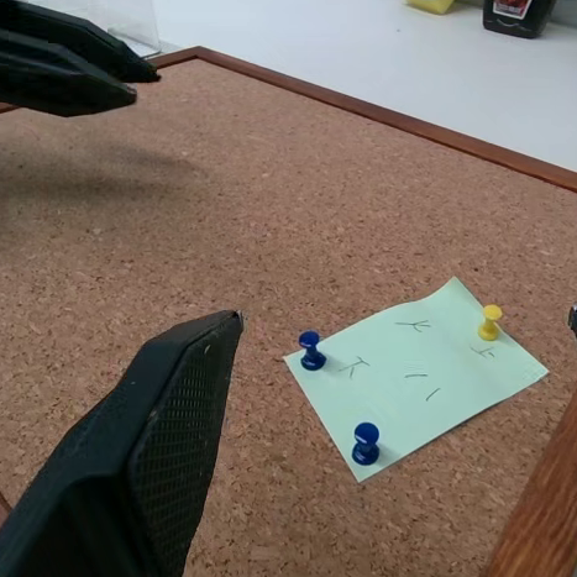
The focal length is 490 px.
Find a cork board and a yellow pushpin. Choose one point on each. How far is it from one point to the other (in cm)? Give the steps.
Cork board: pixel (239, 193), depth ≈ 24.1 cm
Yellow pushpin: pixel (489, 330), depth ≈ 17.4 cm
Difference across the image ≈ 12.2 cm
Depth difference = 24.1 − 17.4 = 6.7 cm
Total distance = √(difference across the image² + depth difference²) = √(12.2² + 6.7²) = 13.9 cm
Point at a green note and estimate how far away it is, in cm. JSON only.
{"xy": [412, 370], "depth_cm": 16.3}
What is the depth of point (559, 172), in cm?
27.2
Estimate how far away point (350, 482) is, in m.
0.134
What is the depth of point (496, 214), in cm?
23.9
